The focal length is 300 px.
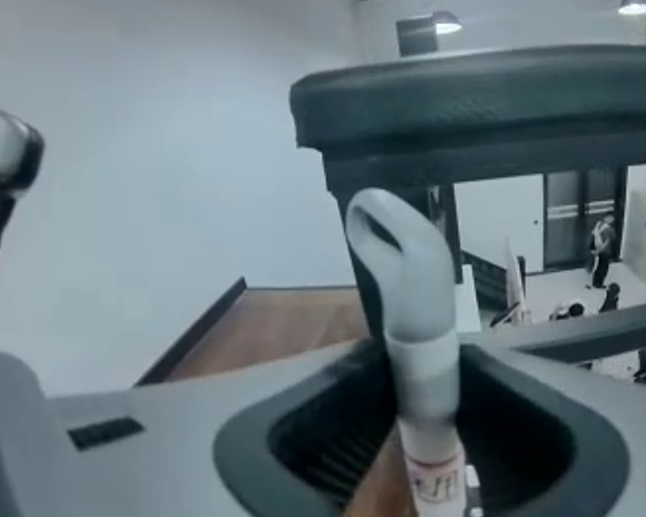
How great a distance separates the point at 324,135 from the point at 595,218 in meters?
7.33

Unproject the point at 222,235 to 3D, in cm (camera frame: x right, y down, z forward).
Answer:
(-67.1, -13.5, 207.7)

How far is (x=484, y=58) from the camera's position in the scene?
0.11 m

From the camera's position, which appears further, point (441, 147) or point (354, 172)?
point (354, 172)

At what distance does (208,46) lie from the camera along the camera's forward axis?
1.74 m

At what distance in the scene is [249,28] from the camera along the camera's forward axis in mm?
2054

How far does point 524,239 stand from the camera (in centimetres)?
532.2

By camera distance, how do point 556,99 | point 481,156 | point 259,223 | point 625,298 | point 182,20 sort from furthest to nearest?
point 625,298 → point 259,223 → point 182,20 → point 481,156 → point 556,99

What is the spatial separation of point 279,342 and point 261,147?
1.57 meters

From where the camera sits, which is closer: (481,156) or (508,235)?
(481,156)

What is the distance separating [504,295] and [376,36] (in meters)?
5.11

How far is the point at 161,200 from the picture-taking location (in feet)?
5.36

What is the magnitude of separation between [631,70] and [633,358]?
223.01 inches

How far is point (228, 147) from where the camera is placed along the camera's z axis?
6.800 feet

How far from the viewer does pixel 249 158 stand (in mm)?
2302

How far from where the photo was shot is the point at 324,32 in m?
3.25

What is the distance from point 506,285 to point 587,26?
201.63 inches

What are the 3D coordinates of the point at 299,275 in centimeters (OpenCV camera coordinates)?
(-22.7, 16.1, 300.5)

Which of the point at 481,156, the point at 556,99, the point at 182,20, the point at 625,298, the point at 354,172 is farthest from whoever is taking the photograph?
the point at 625,298

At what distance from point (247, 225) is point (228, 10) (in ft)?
5.25

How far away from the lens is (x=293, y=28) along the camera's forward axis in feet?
8.57

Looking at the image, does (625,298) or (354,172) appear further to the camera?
(625,298)

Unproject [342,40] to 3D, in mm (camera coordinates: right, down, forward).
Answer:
(88, -3233, 3807)
